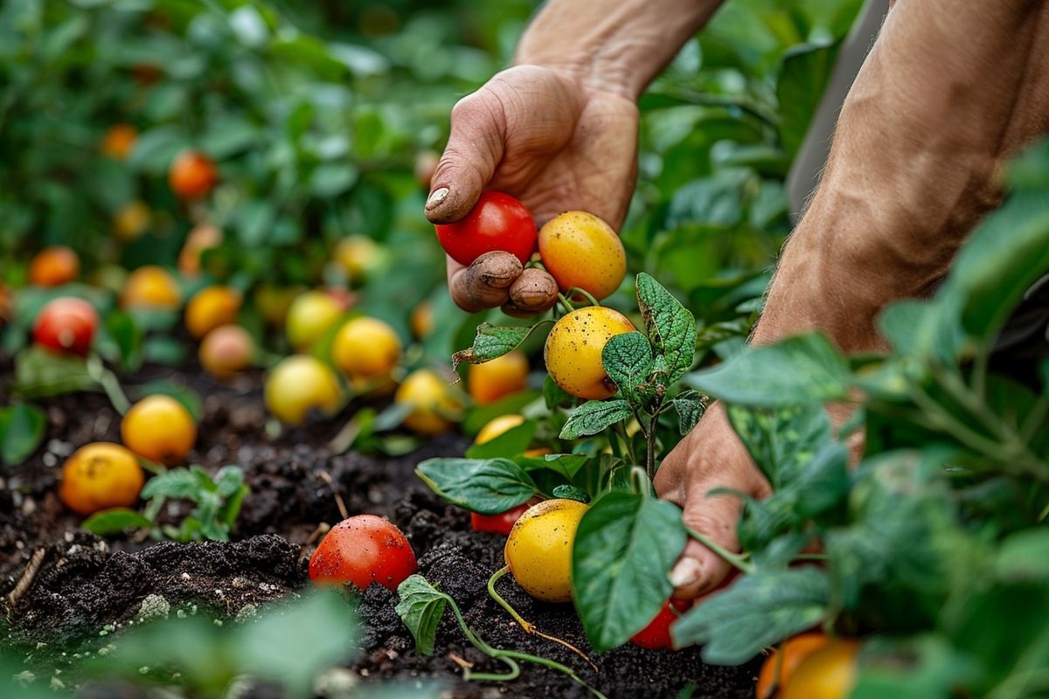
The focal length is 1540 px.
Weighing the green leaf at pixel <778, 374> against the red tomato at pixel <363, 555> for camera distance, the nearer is the green leaf.
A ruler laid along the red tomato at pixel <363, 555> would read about 6 cm.
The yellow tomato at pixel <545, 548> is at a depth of 77 cm.
